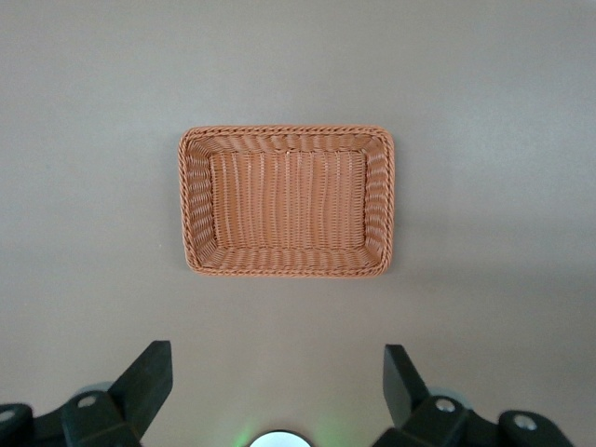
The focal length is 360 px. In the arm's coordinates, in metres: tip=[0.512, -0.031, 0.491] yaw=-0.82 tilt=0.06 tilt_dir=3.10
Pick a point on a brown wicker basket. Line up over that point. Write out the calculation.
Brown wicker basket: at (286, 271)
Spot straight below the gripper: (306, 227)
Gap right in the image ≈ -0.034 m
Gap up in the image ≈ -0.068 m
Image right, in the arm's axes = (cos(yaw), sin(yaw)) = (cos(-0.82), sin(-0.82)) = (0.682, -0.731)
Image up, in the arm's axes = (-sin(yaw), cos(yaw)) = (0.731, 0.682)
Move = gap right × image right + gap up × image up = -0.034 × (0.682, -0.731) + (-0.068) × (0.731, 0.682) = (-0.073, -0.022) m
Target = tip + move = (0.512, -0.031) + (-0.073, -0.022) = (0.439, -0.053) m
Length of the move = √((-0.073)² + (-0.022)²) = 0.076 m
Lined up before the move (within 0.02 m)? 0.076 ≥ 0.02, so no
